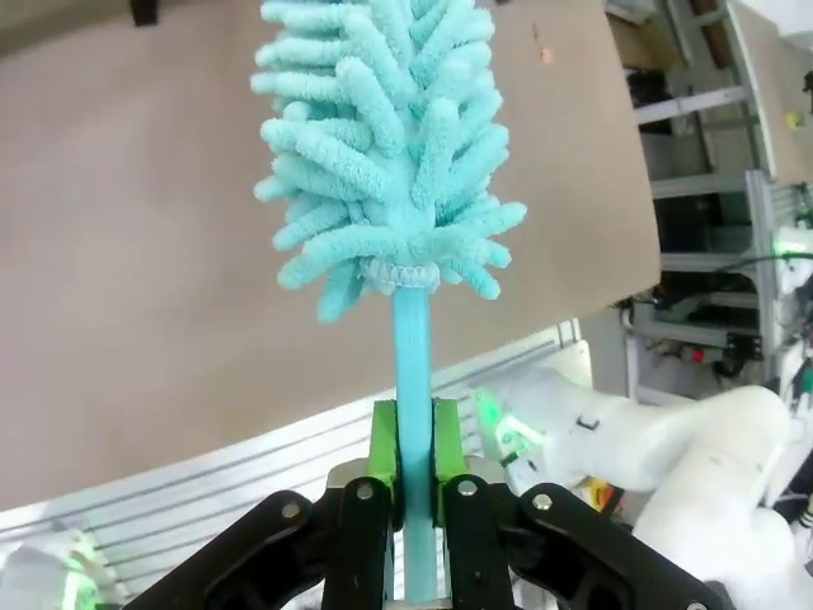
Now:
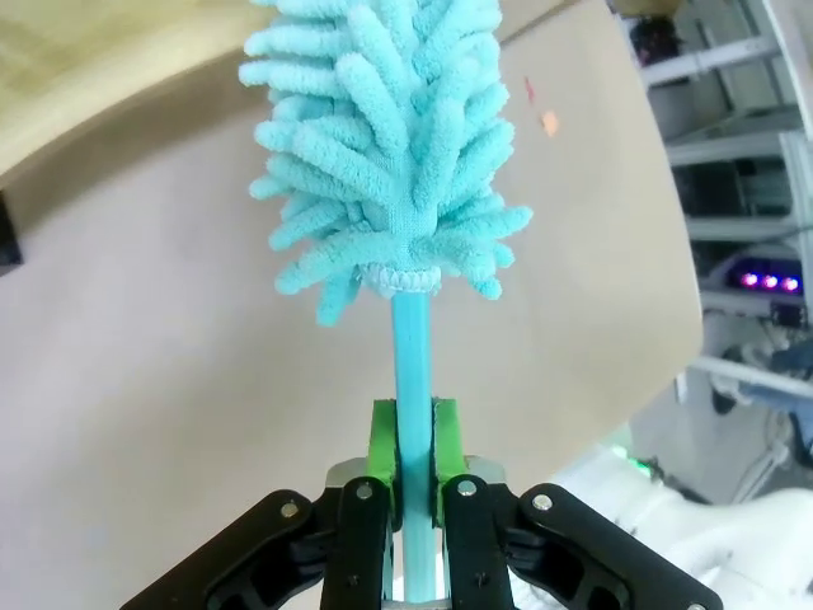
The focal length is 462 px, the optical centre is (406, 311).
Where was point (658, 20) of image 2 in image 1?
[652, 75]
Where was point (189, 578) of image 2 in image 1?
on the gripper
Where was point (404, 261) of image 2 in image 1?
moved
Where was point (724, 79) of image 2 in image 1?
[706, 139]
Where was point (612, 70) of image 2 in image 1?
[597, 41]
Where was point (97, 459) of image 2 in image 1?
[150, 187]
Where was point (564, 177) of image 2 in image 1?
[553, 95]
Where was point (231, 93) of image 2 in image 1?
out of view
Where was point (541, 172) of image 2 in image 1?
[537, 85]
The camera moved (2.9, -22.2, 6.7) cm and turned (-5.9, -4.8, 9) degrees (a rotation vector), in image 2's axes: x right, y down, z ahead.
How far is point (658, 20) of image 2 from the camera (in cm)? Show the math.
Same point in image 1: (652, 75)
Lens distortion: too large to triangulate
Depth by eye ≈ 148.8 cm
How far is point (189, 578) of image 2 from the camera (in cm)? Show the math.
Same point in image 1: it moves with the camera, so can't triangulate
Depth by eye ≈ 7.7 cm
